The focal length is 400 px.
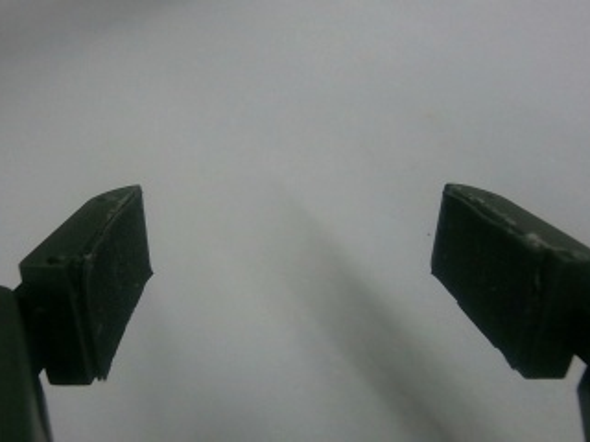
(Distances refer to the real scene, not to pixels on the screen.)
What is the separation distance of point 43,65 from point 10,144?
0.071 metres

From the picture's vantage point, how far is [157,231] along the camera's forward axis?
0.582 ft

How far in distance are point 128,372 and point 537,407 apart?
0.136 m

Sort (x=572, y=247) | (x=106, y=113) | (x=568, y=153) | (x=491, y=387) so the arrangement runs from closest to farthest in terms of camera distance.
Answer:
(x=572, y=247), (x=491, y=387), (x=568, y=153), (x=106, y=113)

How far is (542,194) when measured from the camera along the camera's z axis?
0.516 ft

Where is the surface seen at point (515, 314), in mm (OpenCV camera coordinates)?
(41, 17, 78)

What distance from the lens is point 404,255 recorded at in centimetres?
15.4

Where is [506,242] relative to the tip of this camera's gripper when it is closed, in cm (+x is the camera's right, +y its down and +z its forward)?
(4.0, -0.2, -3.3)

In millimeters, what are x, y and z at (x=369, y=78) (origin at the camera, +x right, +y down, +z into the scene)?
(37, -72, 204)

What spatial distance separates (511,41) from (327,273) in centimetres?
14.8

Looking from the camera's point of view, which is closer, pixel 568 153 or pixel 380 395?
pixel 380 395

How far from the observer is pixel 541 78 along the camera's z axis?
0.611ft

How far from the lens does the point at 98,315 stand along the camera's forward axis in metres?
0.071

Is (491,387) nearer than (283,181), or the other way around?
(491,387)

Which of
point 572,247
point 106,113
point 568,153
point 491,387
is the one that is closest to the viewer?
point 572,247

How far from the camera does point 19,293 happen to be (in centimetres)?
6.6

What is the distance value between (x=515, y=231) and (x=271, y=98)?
15.5 centimetres

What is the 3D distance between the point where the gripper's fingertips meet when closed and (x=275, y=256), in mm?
51

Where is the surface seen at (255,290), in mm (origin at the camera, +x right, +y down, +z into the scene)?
(-16, 27, 156)

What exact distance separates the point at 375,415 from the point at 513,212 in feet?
0.256

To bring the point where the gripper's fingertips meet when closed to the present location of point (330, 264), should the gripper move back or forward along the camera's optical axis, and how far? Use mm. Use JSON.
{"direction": "forward", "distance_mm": 44}

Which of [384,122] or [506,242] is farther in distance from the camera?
[384,122]

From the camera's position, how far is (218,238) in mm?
170

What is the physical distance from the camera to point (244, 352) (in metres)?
0.144

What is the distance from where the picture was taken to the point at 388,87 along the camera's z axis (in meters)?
0.199

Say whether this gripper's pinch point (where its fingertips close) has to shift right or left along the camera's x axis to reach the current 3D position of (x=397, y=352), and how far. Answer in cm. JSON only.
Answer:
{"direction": "right", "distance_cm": 3.4}

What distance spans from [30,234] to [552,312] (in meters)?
0.210
